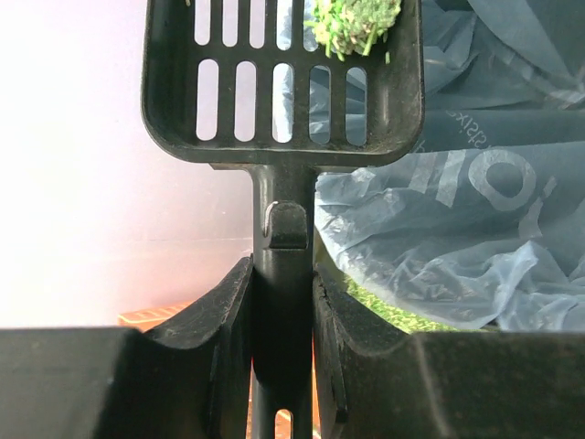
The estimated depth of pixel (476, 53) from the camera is 9.9 in.
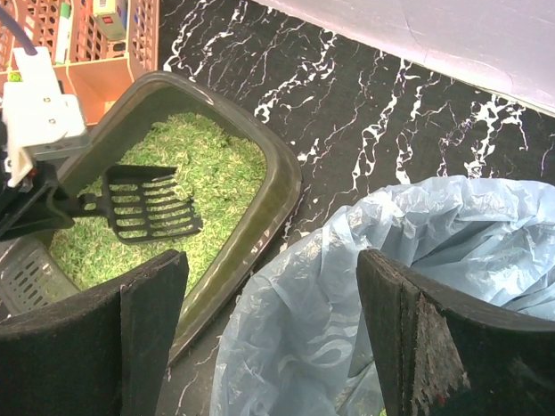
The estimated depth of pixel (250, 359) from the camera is 6.7 in.
